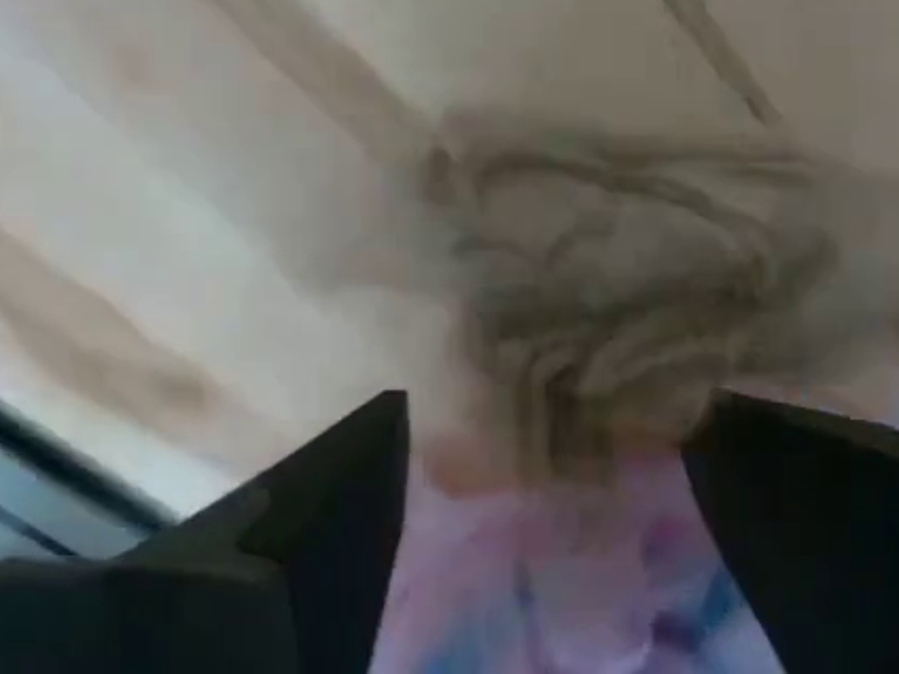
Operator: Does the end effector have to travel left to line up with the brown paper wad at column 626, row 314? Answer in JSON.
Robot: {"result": false}
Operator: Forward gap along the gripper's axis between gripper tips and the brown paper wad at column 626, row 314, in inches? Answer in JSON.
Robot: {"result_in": 0.9}
